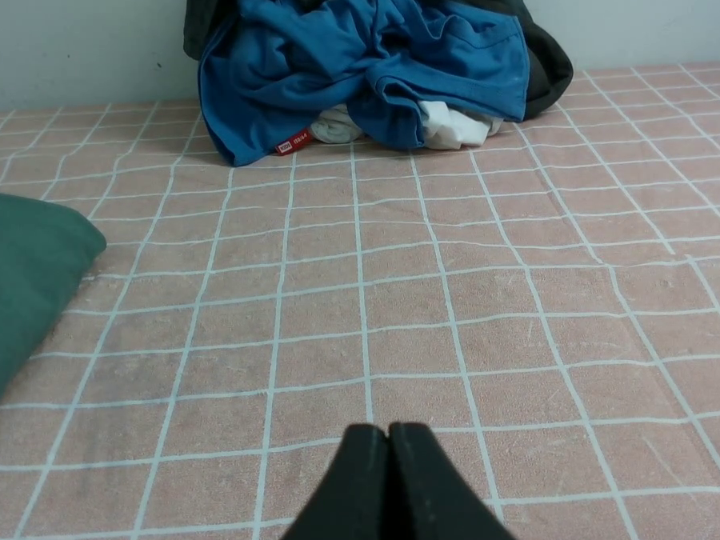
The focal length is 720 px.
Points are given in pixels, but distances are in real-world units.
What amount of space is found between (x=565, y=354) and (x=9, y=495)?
266 mm

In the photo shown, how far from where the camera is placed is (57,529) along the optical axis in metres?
0.295

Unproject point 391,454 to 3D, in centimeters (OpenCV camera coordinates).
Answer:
(0.4, 2.6, 10.1)

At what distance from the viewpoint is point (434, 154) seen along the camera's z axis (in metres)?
0.587

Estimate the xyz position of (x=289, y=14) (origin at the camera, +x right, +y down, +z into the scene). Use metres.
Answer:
(-0.053, -0.192, 0.553)

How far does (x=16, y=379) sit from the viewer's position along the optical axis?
1.231ft

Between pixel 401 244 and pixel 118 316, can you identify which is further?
pixel 401 244

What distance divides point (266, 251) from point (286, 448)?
17.7 cm

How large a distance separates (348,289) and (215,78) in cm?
25.5

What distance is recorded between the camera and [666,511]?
285 millimetres

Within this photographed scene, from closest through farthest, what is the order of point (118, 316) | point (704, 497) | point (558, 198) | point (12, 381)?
point (704, 497) < point (12, 381) < point (118, 316) < point (558, 198)

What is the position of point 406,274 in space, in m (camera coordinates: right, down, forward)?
(0.028, 0.003, 0.439)

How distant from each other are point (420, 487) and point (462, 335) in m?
0.296

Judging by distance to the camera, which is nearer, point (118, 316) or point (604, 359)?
point (604, 359)

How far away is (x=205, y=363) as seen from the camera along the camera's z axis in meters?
0.380

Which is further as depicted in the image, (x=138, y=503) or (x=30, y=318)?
(x=30, y=318)

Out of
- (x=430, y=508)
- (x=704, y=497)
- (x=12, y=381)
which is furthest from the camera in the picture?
(x=12, y=381)

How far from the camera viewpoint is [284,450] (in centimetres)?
32.5

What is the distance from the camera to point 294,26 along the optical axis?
1.804 ft

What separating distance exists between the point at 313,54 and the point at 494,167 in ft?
0.532

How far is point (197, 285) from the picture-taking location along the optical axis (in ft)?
1.457

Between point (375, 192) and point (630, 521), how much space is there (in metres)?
0.314

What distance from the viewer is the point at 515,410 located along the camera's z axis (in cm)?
33.3
